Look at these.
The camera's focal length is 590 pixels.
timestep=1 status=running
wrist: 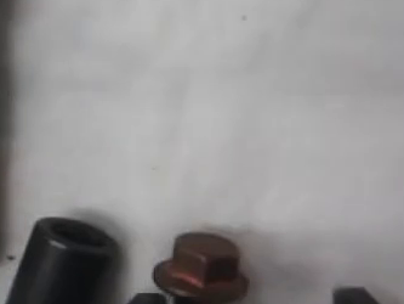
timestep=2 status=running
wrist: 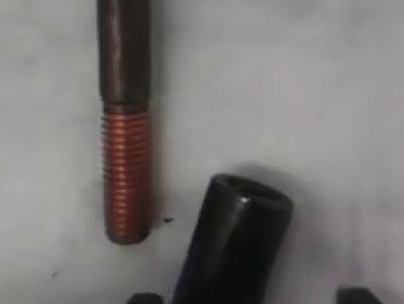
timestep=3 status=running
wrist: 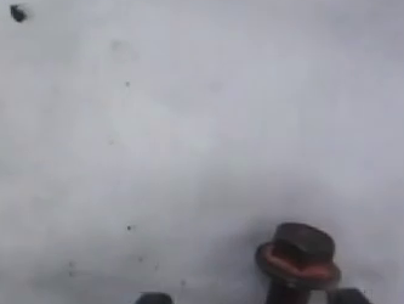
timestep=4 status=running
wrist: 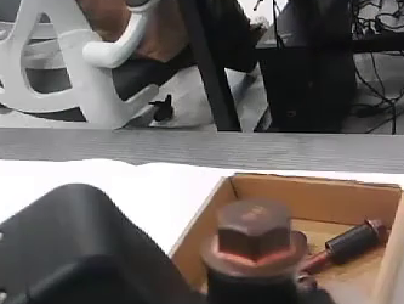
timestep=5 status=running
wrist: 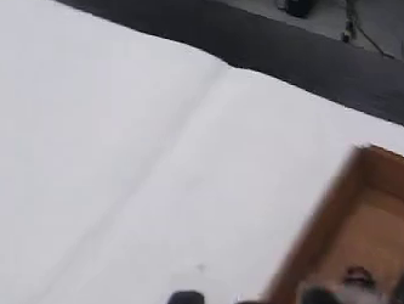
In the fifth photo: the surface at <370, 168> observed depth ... 41.3 cm
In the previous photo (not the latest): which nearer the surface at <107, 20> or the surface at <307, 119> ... The surface at <107, 20>
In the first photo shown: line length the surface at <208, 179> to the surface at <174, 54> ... 2.8 cm
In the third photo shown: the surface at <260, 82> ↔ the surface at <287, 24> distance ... 1.4 cm
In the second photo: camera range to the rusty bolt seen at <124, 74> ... 11.2 cm
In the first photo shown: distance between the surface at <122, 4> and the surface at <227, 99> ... 3.0 cm
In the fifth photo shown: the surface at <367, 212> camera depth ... 41.6 cm
